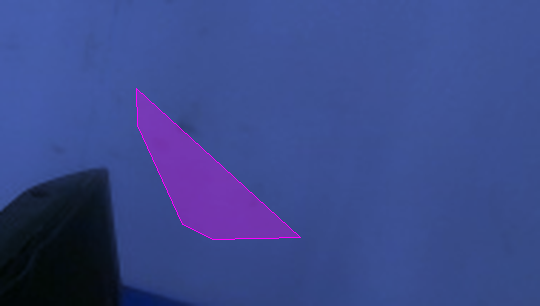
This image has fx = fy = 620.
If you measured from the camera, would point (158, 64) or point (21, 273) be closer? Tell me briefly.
Pretty sure it's point (21, 273).
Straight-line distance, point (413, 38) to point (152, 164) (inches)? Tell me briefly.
Close to 4.7 inches.
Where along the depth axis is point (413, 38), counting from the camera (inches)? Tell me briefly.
I'd estimate 9.6 inches.
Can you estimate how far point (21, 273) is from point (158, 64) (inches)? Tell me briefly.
That's roughly 7.8 inches.
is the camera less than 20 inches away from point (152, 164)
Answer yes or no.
Yes.
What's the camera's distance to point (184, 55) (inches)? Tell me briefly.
Maybe 10.2 inches.
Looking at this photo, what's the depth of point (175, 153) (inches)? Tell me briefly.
About 10.4 inches from the camera.
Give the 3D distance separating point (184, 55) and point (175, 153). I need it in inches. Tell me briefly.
Somewhere around 1.6 inches.
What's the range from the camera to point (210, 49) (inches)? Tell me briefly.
Around 10.1 inches.
